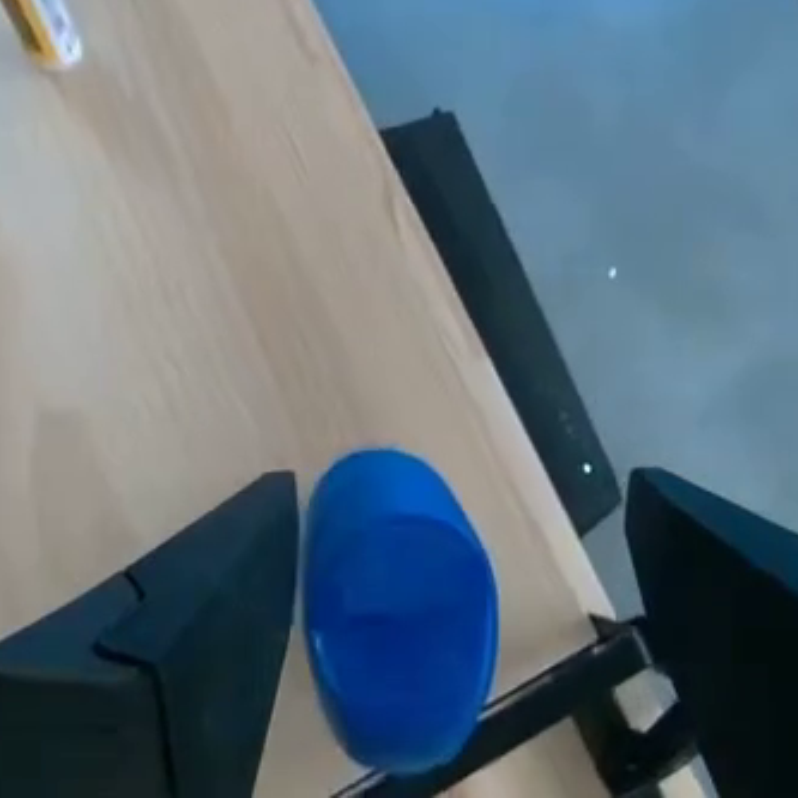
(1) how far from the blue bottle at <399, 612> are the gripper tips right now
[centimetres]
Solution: 5.2
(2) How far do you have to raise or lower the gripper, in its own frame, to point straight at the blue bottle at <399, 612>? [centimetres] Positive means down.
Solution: 4.2
